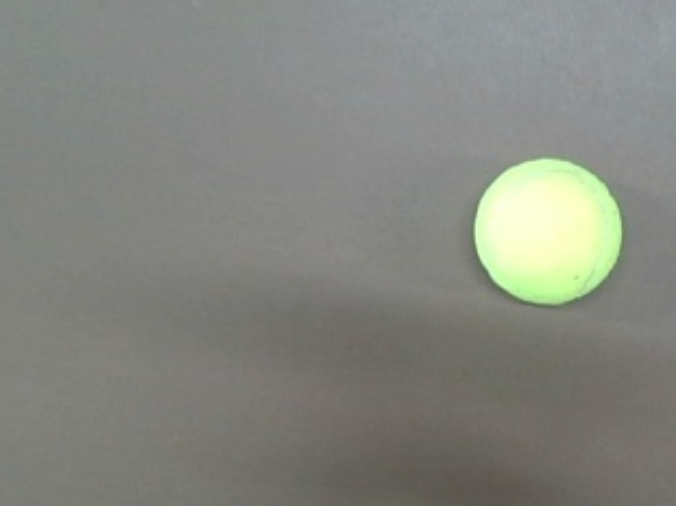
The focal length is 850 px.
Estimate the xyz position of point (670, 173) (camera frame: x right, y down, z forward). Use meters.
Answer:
(0.160, -0.039, 0.390)

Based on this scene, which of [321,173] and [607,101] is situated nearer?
[607,101]

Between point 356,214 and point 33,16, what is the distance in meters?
0.182

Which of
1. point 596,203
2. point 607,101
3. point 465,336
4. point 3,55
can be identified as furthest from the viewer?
point 3,55

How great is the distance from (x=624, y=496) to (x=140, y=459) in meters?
0.255

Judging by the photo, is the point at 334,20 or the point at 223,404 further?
the point at 223,404

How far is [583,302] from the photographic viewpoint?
407 mm

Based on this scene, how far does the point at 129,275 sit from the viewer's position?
1.481 feet

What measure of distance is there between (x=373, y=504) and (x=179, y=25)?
0.848 ft

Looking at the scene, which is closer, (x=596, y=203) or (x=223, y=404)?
(x=596, y=203)

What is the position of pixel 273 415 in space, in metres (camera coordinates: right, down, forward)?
(-0.032, 0.084, 0.446)

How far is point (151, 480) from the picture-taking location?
0.463m

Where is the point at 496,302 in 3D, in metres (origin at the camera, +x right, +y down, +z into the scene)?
(0.079, 0.024, 0.415)

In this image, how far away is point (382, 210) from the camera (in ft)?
1.381

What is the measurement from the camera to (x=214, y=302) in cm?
44.4

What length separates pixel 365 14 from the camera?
0.411 meters

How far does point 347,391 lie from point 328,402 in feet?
0.039

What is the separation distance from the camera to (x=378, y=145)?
16.43 inches

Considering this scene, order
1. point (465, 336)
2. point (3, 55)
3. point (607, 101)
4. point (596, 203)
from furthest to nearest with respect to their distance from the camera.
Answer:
point (3, 55) > point (465, 336) > point (607, 101) > point (596, 203)

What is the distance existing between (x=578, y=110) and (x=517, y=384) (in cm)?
13.9

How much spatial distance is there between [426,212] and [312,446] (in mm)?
135

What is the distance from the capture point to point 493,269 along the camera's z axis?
0.388 m

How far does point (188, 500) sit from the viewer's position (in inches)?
18.15
